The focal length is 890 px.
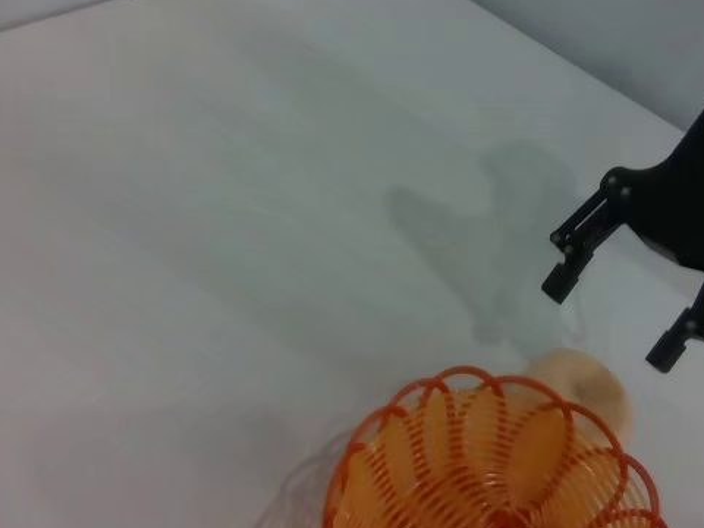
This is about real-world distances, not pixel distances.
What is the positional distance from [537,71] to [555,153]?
0.158 m

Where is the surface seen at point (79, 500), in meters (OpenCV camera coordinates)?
(-0.104, 0.091, 0.346)

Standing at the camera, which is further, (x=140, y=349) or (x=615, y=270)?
(x=615, y=270)

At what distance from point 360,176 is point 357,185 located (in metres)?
0.013

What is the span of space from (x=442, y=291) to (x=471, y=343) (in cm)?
4.3

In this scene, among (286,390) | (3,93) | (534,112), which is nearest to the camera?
(286,390)

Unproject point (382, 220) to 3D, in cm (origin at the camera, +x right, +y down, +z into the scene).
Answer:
(1.9, -2.8, 57.2)

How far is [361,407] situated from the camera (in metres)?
0.443

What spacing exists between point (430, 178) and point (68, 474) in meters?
0.359

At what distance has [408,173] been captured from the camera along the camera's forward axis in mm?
628

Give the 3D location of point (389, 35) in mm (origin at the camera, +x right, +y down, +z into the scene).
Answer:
(33, -202, 790)

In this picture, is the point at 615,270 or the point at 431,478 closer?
the point at 431,478

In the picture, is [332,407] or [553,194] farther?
[553,194]

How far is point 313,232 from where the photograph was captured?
53.3 cm

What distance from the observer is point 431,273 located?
55.1cm

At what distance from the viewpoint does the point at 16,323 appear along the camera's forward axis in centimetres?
39.6

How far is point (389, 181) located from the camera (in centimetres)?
61.0

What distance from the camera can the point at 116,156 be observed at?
0.510m

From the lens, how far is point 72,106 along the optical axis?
52.8 centimetres

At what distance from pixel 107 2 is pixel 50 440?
14.75 inches

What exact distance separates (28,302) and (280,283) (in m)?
0.133

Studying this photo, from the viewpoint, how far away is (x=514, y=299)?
1.860 feet

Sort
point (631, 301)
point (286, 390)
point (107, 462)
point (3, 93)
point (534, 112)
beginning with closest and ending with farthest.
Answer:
point (107, 462) → point (286, 390) → point (3, 93) → point (631, 301) → point (534, 112)
